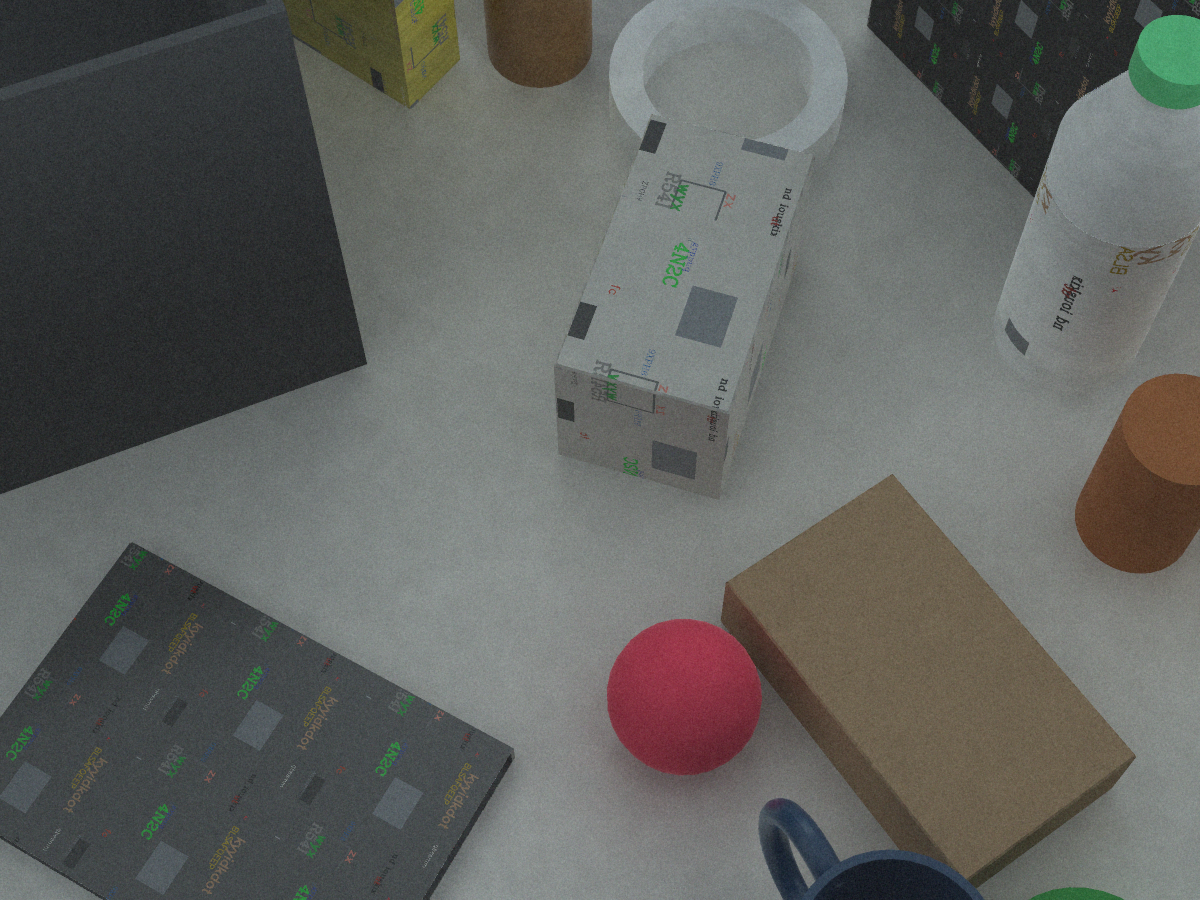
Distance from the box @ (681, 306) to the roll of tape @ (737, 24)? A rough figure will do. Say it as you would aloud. Two hundred two millimetres.
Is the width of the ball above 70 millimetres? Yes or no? No.
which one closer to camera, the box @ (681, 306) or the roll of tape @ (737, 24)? The box.
